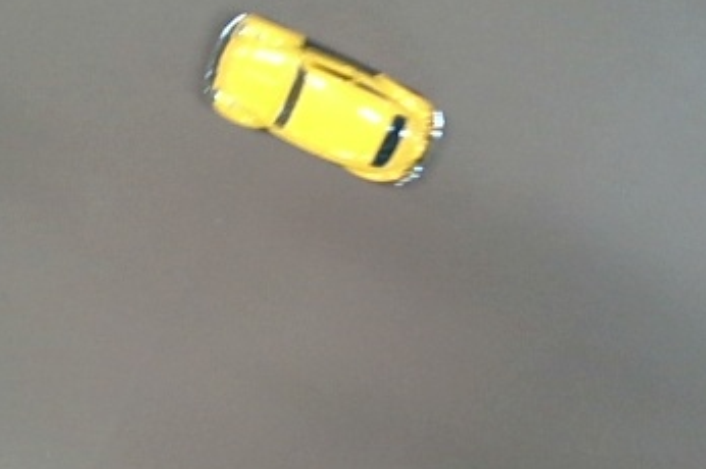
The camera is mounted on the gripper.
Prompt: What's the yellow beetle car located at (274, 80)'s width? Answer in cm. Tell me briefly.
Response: The yellow beetle car located at (274, 80): about 4.9 centimetres.

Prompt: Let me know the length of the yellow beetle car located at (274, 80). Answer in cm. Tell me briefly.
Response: Best guess, 11.4 centimetres.

